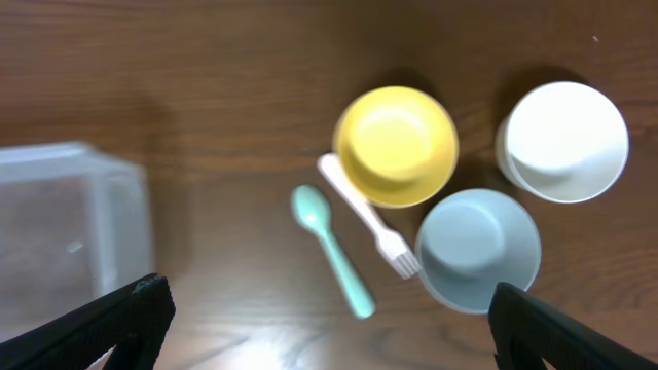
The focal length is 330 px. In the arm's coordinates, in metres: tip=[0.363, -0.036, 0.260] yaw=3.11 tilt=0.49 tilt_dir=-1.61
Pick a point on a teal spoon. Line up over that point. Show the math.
Teal spoon: pixel (312, 211)
Spot straight below the gripper: (326, 230)
Gap right in the image ~ -0.017 m
Gap up in the image ~ 0.020 m
Image right, in the arm's axes = (cos(yaw), sin(yaw)) = (cos(3.11), sin(3.11)) = (-1.000, 0.032)
Image up, in the arm's axes = (-sin(yaw), cos(yaw)) = (-0.032, -1.000)
Move = gap right * image right + gap up * image up = -0.017 * (-1.000, 0.032) + 0.020 * (-0.032, -1.000) = (0.016, -0.021) m
New position = tip + move = (0.363, -0.036) + (0.016, -0.021) = (0.379, -0.057) m
Length of the move = sqrt(0.016**2 + (-0.021)**2) = 0.026 m
Already lined up (within 0.02 m)? 0.026 >= 0.02, so no
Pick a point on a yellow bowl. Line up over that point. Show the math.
Yellow bowl: pixel (396, 145)
Spot straight below the gripper: (326, 230)
Gap right in the image ~ 0.076 m
Gap up in the image ~ 0.093 m
Image right, in the arm's axes = (cos(yaw), sin(yaw)) = (cos(3.11), sin(3.11)) = (-1.000, 0.032)
Image up, in the arm's axes = (-sin(yaw), cos(yaw)) = (-0.032, -1.000)
Move = gap right * image right + gap up * image up = 0.076 * (-1.000, 0.032) + 0.093 * (-0.032, -1.000) = (-0.079, -0.091) m
New position = tip + move = (0.363, -0.036) + (-0.079, -0.091) = (0.284, -0.127) m
Length of the move = sqrt((-0.079)**2 + (-0.091)**2) = 0.121 m
Already lined up (within 0.02 m)? 0.121 >= 0.02, so no
